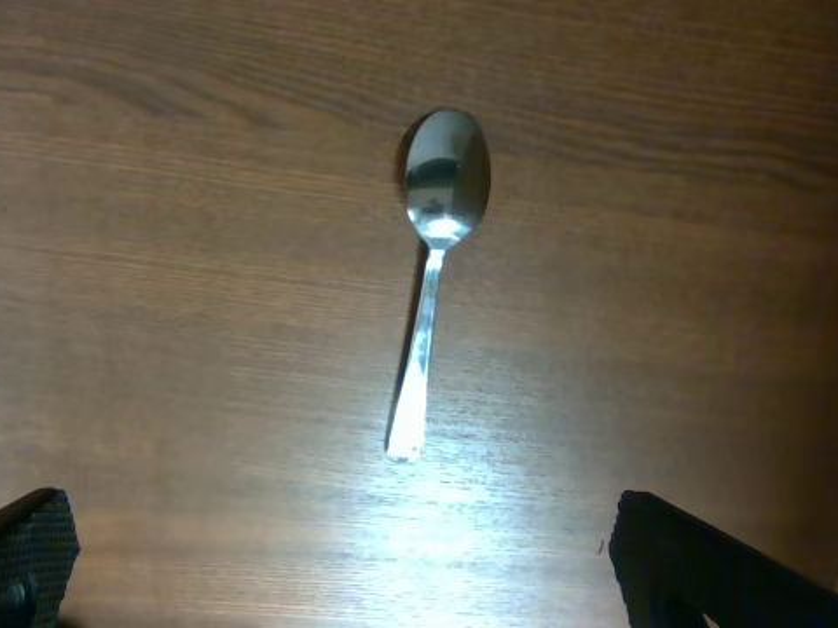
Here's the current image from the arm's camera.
The spoon — how far ahead of the fingertips along the approach axis? Use a full sentence.
Answer: To be level with the spoon, the gripper must still advance 20.6 cm.
Which way is the spoon from the fingertips, left or right, and how far? Use a full sentence.
Answer: I need to move sideways to line up with the spoon, and the move is 5.2 cm to the right.
From what the wrist cam shows, up or down to be dead-on the spoon? Use a full sentence.
Answer: Seen from the hand camera, aiming at the spoon calls for a shift up.
